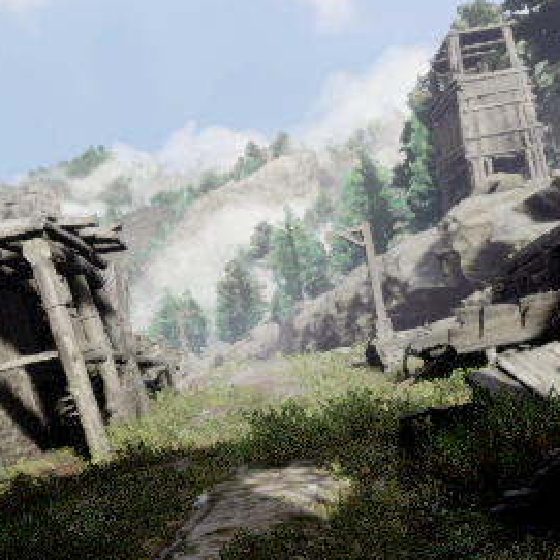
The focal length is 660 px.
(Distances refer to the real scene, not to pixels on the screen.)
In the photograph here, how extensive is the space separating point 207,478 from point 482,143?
97.6 feet

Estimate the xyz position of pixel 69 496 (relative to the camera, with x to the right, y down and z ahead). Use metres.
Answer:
(-3.15, 3.23, 9.18)

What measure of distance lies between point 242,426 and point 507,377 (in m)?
4.89

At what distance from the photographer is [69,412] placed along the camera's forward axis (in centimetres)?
1689

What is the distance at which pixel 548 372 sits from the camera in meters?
8.29

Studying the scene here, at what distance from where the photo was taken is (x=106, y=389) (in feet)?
47.4

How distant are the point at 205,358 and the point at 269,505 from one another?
69.9 m

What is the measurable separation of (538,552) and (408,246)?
93.7ft

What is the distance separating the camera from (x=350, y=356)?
2580 centimetres

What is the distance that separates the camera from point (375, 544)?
5.14 m

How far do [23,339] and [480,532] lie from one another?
13270 mm

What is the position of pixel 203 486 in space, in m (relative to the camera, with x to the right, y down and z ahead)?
(-0.95, 2.62, 8.05)

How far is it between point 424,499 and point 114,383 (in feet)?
31.9

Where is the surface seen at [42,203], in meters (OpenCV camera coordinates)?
(-10.88, -3.42, 30.09)

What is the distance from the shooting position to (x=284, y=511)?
6.37 m

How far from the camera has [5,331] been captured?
48.0 ft

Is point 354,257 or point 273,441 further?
point 354,257

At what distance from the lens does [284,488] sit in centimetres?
727

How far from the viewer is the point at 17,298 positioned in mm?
16691
